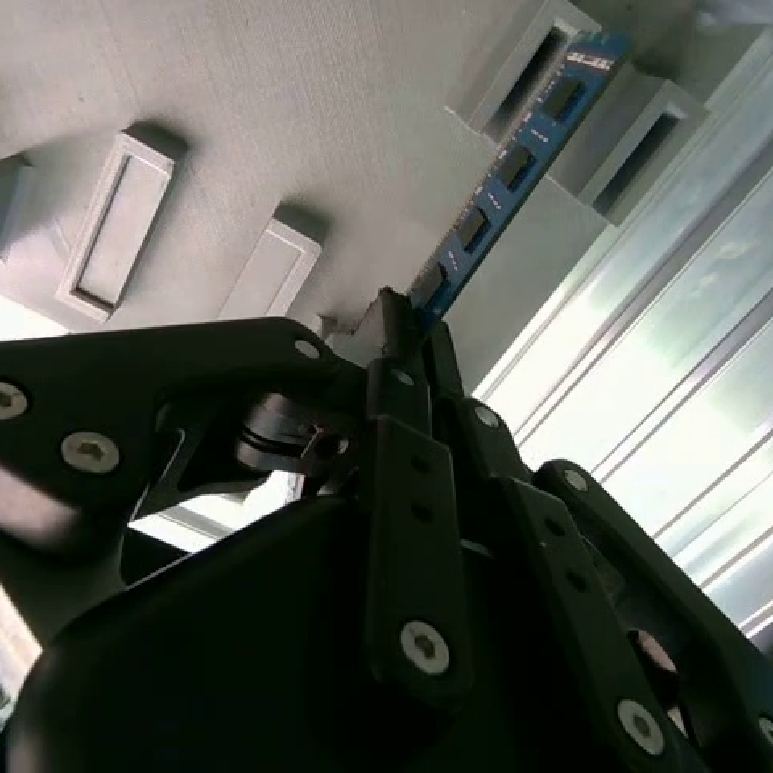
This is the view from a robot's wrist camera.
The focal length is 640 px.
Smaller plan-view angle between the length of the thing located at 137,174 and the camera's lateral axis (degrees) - 58 deg
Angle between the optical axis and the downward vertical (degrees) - 31 deg
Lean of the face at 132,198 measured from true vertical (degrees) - 86 deg
